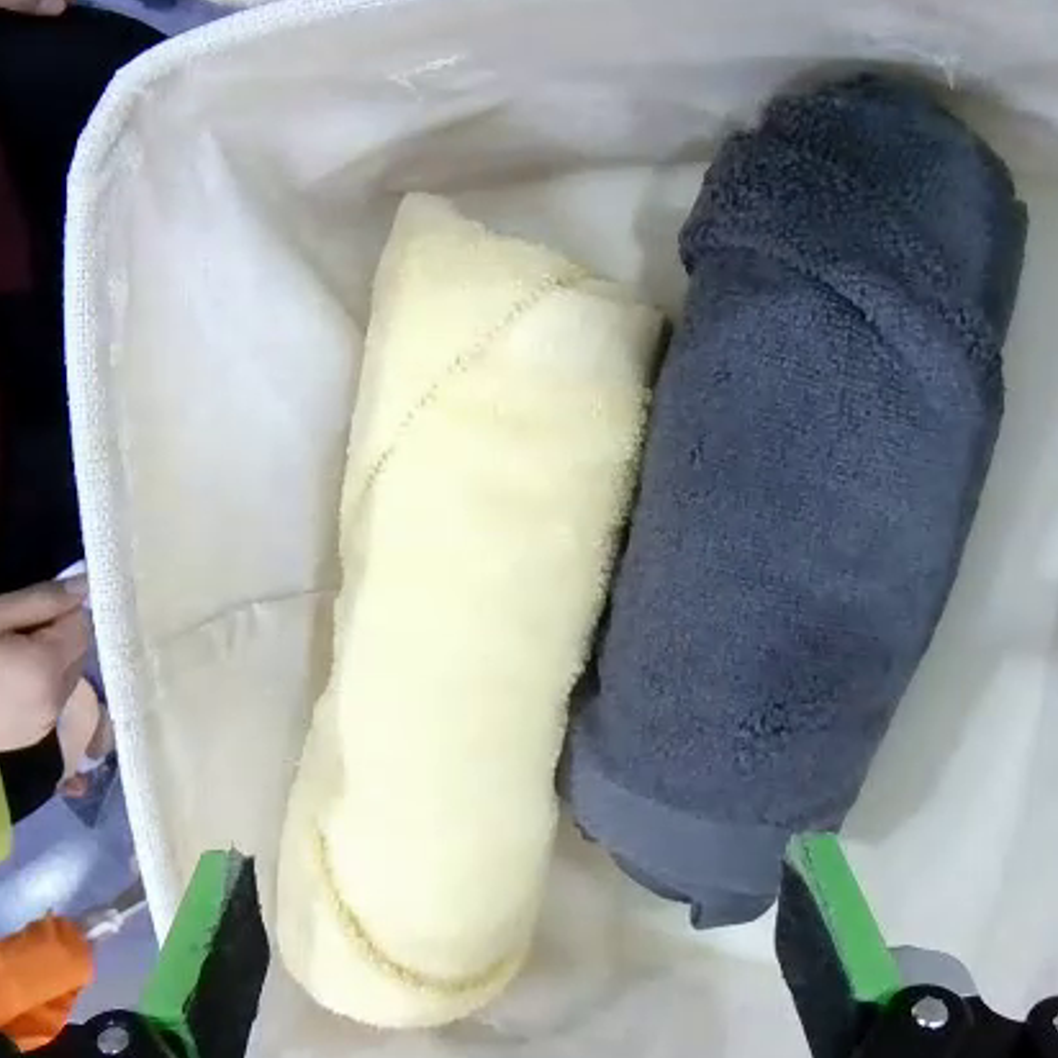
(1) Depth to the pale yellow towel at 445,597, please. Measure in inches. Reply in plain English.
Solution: Relative to the camera, the pale yellow towel at 445,597 sits at a depth of 8.8 in.
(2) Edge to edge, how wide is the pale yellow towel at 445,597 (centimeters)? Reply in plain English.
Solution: The pale yellow towel at 445,597 measures 6.6 cm across.
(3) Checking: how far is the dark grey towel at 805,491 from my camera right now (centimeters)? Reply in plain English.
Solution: Seen from the camera, the dark grey towel at 805,491 lies at a depth of 18.4 cm.
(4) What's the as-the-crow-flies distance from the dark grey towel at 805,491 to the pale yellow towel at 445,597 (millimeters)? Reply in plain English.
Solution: distance from the dark grey towel at 805,491 to the pale yellow towel at 445,597 is roughly 88 mm
